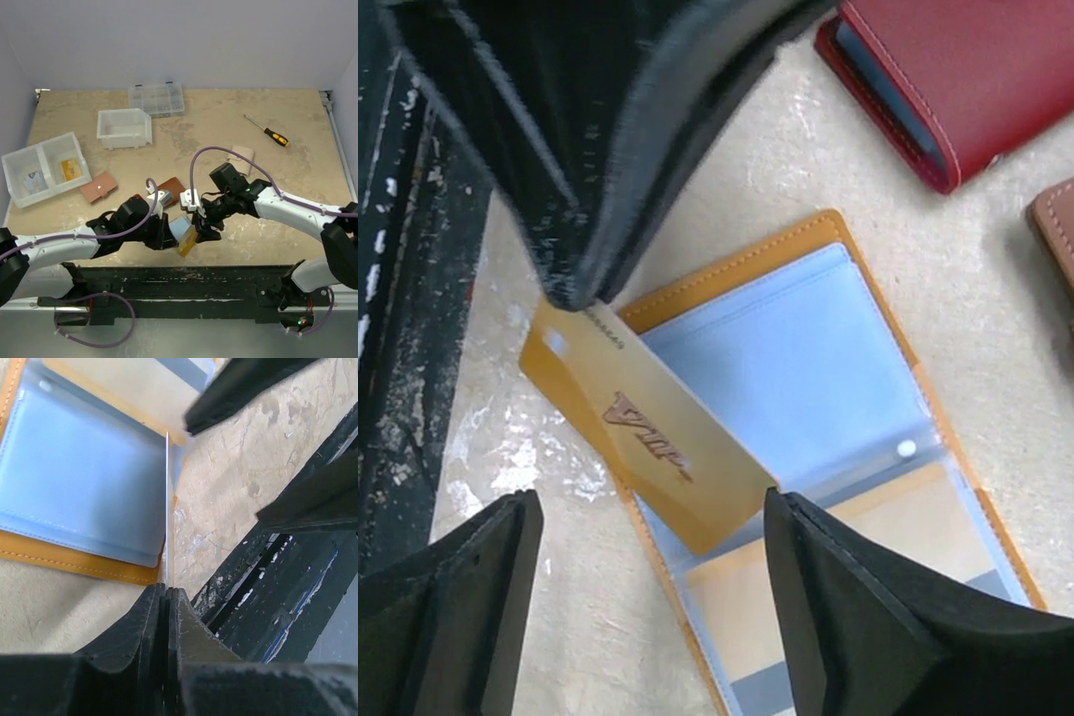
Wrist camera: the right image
For the fingers to line up with the dark red wallet at (1001, 60), the hand should shift 0.107 m to the right.
With respect to the gripper tips, the lateral displacement of the card holder at (762, 251) is 0.037 m to the right.
The fingertips would draw level with the card holder at (762, 251) after a forward move of 0.098 m.
Right now, the gold credit card at (651, 433) is 0.037 m from the gripper tips.
